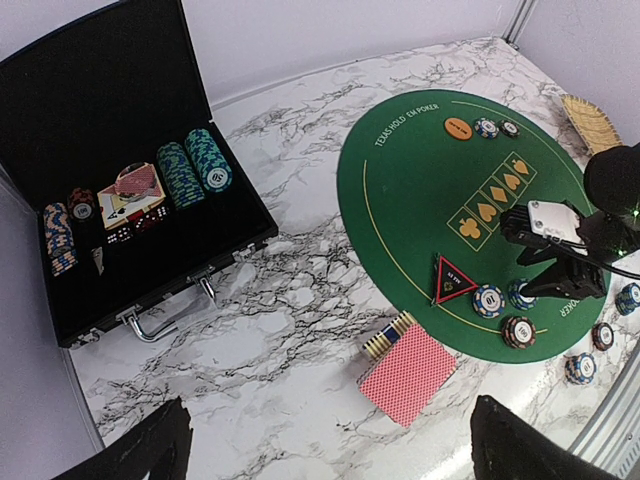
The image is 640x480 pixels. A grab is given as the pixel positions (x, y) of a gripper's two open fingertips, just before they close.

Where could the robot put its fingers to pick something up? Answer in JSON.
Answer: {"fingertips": [[507, 309], [523, 356]]}

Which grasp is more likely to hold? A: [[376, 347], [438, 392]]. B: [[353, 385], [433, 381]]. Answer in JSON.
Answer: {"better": "A", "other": "finger_hits_object"}

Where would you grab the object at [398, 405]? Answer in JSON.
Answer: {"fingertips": [[372, 349], [431, 402]]}

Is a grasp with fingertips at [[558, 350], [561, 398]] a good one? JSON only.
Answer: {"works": false, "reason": "misses"}

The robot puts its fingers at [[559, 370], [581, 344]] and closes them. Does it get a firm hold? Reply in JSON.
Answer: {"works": false, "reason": "slips"}

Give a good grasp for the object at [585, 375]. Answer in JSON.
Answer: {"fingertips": [[575, 347], [580, 392]]}

